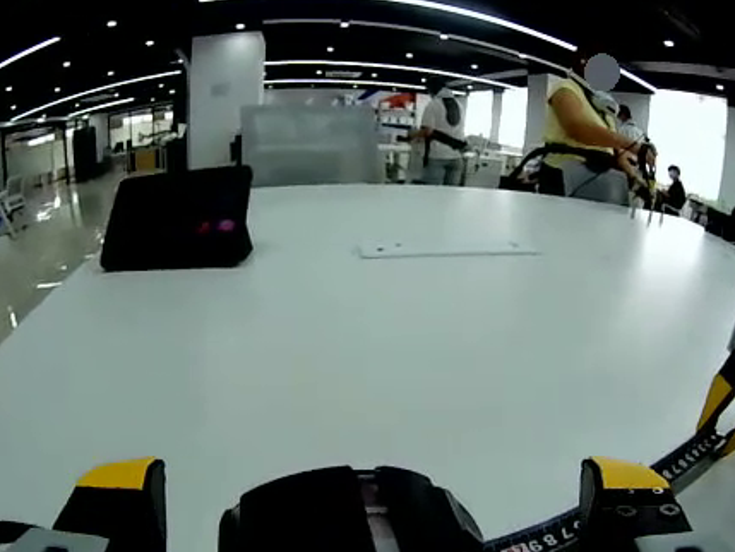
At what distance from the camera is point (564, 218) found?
0.87 m

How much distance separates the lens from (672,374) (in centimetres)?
25.5

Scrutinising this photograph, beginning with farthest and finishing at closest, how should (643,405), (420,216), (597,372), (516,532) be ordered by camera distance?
(420,216) > (597,372) > (643,405) > (516,532)

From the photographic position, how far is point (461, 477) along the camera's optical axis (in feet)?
0.59

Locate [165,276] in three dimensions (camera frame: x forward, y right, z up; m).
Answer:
(0.431, -0.270, 0.002)

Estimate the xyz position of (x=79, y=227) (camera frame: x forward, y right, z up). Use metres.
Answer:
(3.325, -3.478, 0.649)

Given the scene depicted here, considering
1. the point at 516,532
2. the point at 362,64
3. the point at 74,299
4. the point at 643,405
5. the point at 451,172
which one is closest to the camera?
the point at 516,532

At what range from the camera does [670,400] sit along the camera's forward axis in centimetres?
22.1

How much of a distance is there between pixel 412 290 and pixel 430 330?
0.09 meters

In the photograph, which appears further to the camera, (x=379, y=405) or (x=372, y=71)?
(x=372, y=71)

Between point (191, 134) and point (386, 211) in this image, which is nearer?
point (386, 211)

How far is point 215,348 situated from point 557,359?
12.01 inches

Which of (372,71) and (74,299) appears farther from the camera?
(372,71)

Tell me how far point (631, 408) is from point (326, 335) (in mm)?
273

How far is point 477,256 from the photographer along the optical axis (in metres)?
0.54

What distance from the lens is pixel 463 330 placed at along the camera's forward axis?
33.6cm

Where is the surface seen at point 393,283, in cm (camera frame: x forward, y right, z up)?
(42.9, 3.0, -0.9)

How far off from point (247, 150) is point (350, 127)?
1.148 ft

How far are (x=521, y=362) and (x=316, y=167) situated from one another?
1.01 meters

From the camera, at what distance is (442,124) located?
100.85 inches

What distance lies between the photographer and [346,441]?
8.17 inches

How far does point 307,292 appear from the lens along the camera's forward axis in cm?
39.8

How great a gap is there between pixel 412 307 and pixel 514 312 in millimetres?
115
